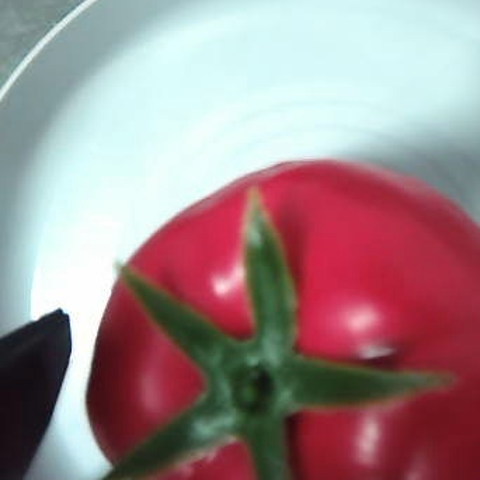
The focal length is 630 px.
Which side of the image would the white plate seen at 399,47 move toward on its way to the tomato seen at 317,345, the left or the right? left
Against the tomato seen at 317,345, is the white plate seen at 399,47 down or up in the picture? up
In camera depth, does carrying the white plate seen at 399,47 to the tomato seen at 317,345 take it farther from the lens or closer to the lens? closer
